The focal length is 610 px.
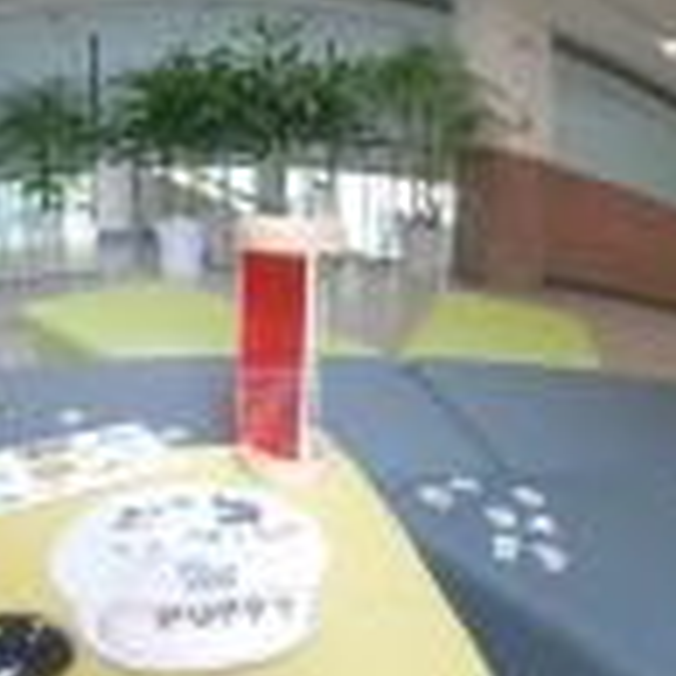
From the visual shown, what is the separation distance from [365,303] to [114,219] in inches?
121.71

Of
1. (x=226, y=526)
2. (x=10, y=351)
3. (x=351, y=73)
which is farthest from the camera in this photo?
(x=351, y=73)

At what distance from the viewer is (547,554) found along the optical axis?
595 millimetres

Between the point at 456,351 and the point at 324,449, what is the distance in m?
0.749

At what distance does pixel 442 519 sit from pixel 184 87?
12.410ft

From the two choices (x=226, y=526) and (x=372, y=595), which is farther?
(x=226, y=526)

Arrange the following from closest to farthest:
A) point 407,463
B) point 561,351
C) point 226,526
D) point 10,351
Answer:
point 226,526
point 407,463
point 561,351
point 10,351

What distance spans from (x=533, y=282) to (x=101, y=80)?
16.808 ft

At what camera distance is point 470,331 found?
151.7 cm

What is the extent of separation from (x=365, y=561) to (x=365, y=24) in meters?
6.819

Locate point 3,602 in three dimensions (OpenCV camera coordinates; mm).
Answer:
(-246, 188, 370)

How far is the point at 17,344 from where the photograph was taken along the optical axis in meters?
2.650

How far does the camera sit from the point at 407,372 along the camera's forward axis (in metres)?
1.154

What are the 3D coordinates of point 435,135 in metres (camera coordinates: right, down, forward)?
(0.795, -1.592, 4.500)

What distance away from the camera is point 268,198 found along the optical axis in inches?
207.76

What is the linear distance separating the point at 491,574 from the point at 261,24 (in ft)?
14.225

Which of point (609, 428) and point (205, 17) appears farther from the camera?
point (205, 17)

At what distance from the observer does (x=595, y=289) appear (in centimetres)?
558.4

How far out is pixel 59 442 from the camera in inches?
25.00

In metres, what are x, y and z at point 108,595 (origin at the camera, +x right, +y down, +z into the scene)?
(-0.165, 0.184, 0.391)

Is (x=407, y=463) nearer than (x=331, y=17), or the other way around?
(x=407, y=463)

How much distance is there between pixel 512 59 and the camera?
4.489 meters

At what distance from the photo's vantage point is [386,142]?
179.14 inches
